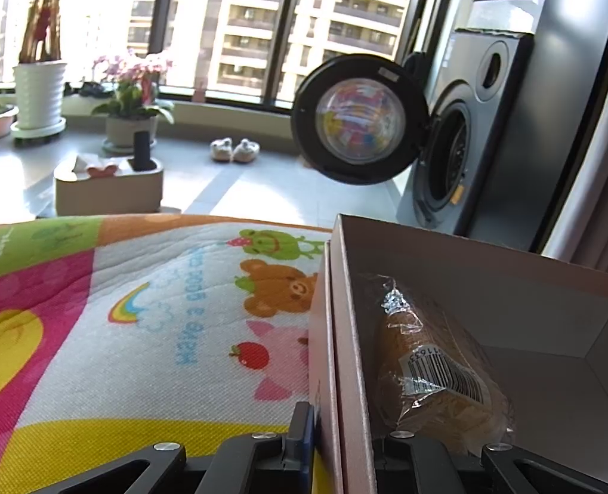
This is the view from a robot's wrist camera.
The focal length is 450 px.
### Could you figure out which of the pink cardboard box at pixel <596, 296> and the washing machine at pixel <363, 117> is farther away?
washing machine

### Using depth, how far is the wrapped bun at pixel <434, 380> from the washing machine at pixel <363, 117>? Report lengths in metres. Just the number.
1.615

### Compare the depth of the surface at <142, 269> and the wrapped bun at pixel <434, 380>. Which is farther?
surface at <142, 269>

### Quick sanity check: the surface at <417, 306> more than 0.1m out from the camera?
Yes.

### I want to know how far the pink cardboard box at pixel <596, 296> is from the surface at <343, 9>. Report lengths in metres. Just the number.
2.391

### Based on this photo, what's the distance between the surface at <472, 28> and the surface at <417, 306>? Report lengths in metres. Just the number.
1.472

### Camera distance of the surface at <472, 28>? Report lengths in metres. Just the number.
1.311

